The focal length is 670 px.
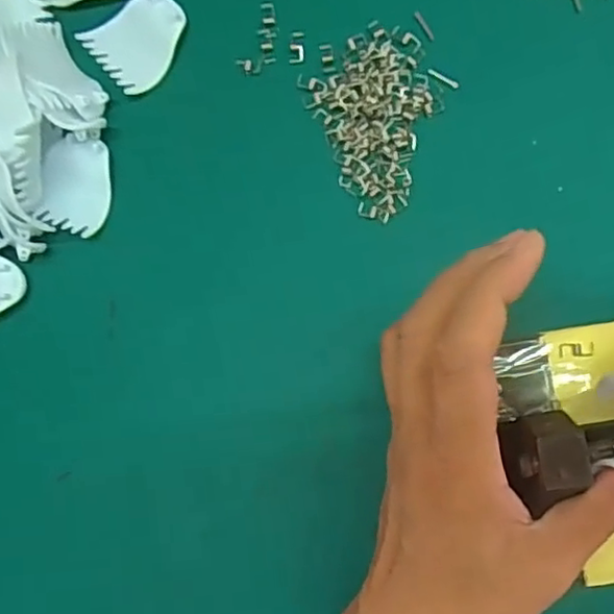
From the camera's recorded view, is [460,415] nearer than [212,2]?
Yes

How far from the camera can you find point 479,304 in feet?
0.722

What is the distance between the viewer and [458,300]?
0.228 meters

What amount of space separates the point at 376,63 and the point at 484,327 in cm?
16.3

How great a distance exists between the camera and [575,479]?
0.228 m

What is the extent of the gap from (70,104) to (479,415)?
0.233 metres

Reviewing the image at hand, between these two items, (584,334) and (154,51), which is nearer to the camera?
(584,334)

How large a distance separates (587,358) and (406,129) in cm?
13.1

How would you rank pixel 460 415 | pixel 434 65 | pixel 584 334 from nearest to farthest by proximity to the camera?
1. pixel 460 415
2. pixel 584 334
3. pixel 434 65

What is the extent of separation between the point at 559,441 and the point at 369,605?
3.78 inches

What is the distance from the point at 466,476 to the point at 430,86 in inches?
7.37

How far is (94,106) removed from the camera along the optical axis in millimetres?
332

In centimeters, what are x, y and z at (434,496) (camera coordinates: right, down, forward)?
(4.4, 6.6, 22.4)

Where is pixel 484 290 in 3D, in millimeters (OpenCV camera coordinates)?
(59, -5, 221)

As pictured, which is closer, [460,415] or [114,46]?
[460,415]

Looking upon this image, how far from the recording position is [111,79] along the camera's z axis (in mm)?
340

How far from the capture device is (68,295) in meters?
0.394

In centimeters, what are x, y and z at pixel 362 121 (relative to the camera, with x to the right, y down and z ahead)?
(2.6, -8.4, 32.0)

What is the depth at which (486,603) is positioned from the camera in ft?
0.731

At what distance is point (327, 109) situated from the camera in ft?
1.068

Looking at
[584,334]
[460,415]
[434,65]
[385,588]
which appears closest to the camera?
[460,415]

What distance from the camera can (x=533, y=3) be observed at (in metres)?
0.320

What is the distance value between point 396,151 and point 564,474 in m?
0.164
